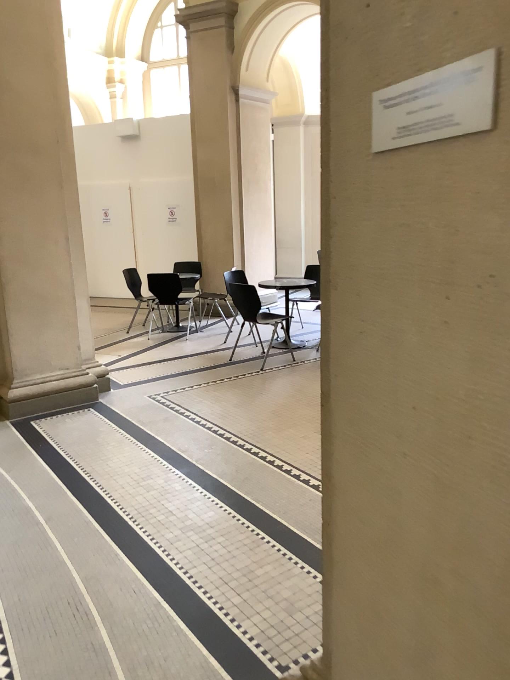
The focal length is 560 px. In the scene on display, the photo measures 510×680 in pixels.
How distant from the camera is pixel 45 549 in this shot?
2.55 m

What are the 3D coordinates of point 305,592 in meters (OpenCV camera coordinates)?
(0.19, 1.00, 2.21)

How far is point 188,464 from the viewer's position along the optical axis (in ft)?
11.1

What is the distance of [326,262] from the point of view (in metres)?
1.13

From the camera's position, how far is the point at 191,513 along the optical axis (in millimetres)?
2832

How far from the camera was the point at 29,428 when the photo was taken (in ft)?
13.4

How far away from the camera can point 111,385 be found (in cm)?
497

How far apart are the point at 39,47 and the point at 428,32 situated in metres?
4.17

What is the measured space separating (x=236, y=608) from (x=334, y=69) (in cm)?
189

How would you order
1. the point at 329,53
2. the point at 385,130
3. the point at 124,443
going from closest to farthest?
the point at 385,130 < the point at 329,53 < the point at 124,443

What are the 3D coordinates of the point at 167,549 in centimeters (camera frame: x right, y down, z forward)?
(-40, 95, 251)

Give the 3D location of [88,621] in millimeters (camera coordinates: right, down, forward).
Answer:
(-624, 1050, 2086)

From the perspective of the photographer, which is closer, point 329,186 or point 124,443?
point 329,186

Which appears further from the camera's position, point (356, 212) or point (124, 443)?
point (124, 443)

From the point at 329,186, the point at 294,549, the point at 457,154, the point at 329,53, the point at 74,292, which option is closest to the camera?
the point at 457,154

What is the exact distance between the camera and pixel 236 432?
3.87 m

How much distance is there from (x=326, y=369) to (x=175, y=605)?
146 centimetres

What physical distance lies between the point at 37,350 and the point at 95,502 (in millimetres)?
1852

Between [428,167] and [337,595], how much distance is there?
877mm

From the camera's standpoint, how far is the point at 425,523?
83 centimetres

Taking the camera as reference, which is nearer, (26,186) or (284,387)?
(26,186)

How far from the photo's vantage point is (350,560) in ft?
3.51

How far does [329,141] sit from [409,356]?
488 mm
